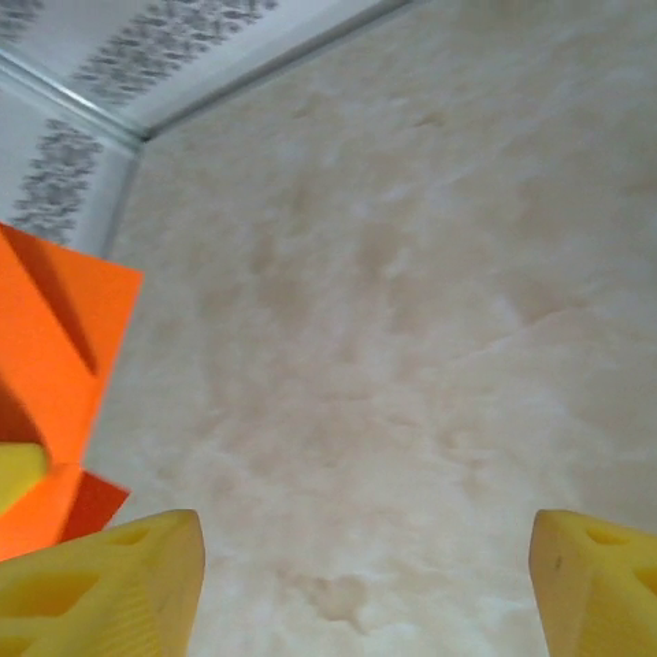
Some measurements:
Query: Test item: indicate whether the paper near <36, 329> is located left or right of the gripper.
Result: left
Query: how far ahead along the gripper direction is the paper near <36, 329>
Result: 150 mm
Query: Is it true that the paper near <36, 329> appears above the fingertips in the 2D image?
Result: yes
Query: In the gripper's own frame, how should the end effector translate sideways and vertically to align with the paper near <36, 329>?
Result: 148 mm to the left and 30 mm down
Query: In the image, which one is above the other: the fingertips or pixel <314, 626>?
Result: the fingertips
